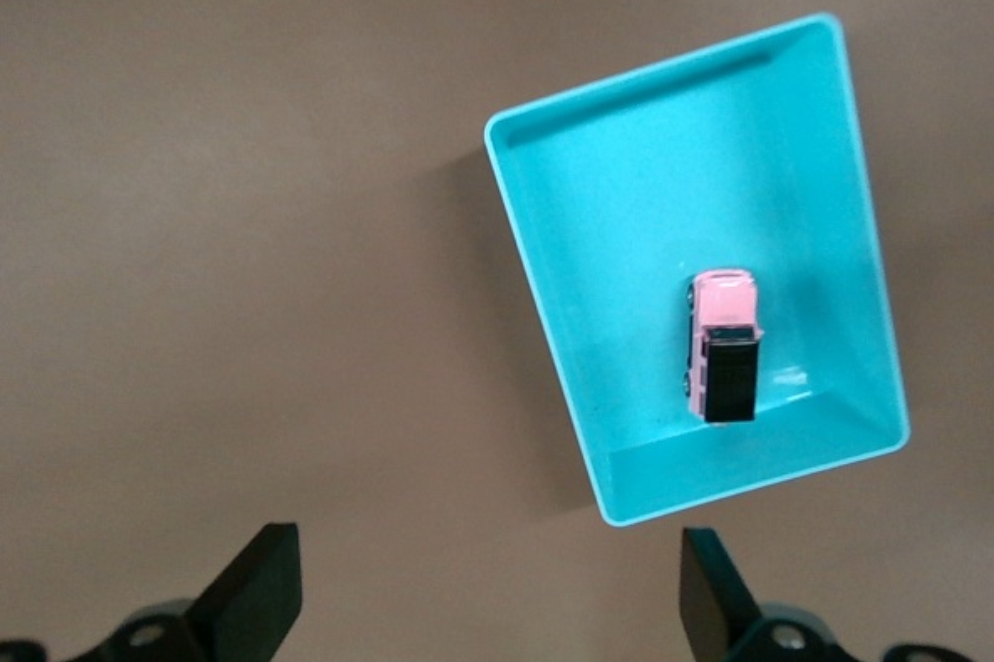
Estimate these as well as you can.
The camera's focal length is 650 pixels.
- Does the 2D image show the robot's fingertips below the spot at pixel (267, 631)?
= no
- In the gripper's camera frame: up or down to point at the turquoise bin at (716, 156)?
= up
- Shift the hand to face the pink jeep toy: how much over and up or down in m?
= right by 0.153, up by 0.004
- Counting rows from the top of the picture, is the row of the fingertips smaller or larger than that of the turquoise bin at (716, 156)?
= larger
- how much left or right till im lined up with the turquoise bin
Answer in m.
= right by 0.150
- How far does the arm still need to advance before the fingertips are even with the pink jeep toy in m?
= 0.327
